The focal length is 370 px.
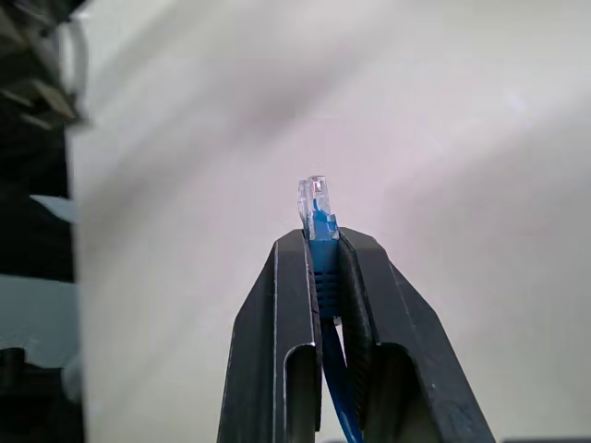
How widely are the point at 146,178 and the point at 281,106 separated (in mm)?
117

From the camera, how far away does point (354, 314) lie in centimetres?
6.9

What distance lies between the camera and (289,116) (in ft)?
0.745

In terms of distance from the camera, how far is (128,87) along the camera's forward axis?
0.343m

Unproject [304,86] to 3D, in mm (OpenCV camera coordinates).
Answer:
(9, -86, 232)

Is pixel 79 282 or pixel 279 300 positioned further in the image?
pixel 79 282

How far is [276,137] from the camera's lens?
0.225 metres

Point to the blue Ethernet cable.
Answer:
(321, 243)

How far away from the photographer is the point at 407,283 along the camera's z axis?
7.1cm

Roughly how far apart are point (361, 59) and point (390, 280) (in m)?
0.184

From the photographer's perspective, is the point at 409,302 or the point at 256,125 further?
the point at 256,125

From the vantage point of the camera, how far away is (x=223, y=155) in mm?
241

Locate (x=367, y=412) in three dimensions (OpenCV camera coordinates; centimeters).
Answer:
(1.4, 3.4, 6.5)

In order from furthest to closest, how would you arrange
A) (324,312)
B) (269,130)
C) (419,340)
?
(269,130) → (324,312) → (419,340)

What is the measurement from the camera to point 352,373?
0.069 metres

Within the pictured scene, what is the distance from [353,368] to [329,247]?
0.094 ft

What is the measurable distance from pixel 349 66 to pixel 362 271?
181 mm

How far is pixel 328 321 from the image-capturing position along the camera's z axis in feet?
0.263
